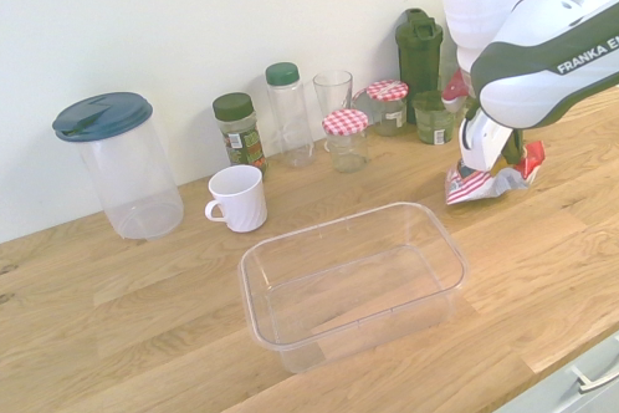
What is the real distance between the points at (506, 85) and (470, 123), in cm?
14.8
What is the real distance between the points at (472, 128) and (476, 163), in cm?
5.3
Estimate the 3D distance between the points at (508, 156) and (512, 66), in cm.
32.3
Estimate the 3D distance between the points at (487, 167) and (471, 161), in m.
0.02
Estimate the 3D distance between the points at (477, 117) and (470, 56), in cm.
7.7
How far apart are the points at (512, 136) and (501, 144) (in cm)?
5.3
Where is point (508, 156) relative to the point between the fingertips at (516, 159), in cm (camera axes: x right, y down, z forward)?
-1.7, -0.4, -2.1
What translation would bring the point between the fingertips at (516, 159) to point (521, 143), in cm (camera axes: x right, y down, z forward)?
-0.1, -2.2, -3.2
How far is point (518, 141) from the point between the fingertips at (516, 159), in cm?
5.0
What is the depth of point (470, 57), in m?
0.57
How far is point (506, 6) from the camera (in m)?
0.51
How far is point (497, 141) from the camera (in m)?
0.64
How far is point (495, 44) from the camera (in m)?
0.47
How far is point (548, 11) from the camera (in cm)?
46.0
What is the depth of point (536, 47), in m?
0.42
